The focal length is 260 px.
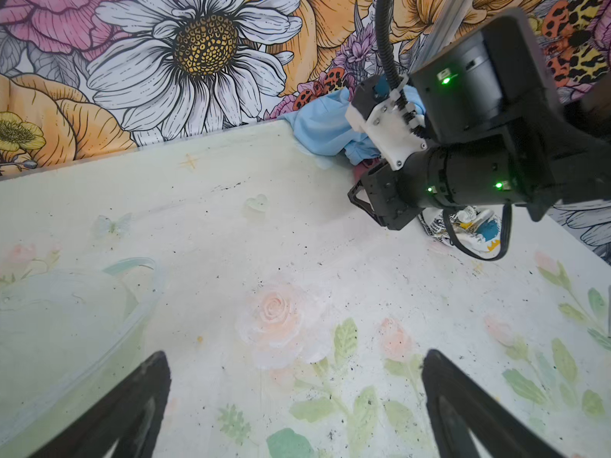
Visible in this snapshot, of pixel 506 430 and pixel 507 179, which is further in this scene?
pixel 507 179

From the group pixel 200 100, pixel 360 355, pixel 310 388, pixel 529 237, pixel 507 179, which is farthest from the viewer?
pixel 529 237

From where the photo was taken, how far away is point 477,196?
216 millimetres

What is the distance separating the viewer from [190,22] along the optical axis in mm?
353

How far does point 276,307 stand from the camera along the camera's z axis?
1.044ft

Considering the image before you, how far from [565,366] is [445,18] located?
0.684m

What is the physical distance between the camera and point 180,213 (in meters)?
0.363

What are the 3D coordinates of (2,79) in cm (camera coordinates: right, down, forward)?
(-36.6, -16.9, 29.2)

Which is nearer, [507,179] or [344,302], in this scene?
[507,179]

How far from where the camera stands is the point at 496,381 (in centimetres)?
32.5

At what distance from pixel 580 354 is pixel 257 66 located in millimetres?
640

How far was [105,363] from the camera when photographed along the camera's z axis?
254 millimetres

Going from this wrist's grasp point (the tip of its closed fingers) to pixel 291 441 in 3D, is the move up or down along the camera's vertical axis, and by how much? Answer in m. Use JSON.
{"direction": "down", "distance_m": 0.143}

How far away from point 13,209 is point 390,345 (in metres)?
0.504

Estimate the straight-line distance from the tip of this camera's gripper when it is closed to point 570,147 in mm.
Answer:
200

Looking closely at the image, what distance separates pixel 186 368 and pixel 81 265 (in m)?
0.174

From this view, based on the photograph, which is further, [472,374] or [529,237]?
[529,237]

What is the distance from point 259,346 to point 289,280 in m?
0.084

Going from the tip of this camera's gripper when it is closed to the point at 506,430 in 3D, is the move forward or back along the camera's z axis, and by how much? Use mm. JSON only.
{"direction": "back", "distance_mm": 31}

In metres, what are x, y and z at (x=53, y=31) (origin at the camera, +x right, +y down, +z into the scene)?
(-0.298, -0.219, 0.287)

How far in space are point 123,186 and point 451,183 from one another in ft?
1.377

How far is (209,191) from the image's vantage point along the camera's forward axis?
0.395 metres

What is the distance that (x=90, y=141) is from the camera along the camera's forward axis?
1.289 ft

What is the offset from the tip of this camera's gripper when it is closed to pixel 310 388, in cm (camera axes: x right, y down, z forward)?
(0.9, 11.1, 18.4)

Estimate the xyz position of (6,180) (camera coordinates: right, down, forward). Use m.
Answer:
(-0.411, -0.062, 0.338)

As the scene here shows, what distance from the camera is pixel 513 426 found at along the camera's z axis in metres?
0.066

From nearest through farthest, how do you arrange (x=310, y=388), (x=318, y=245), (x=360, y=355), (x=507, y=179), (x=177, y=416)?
(x=507, y=179) → (x=177, y=416) → (x=310, y=388) → (x=360, y=355) → (x=318, y=245)
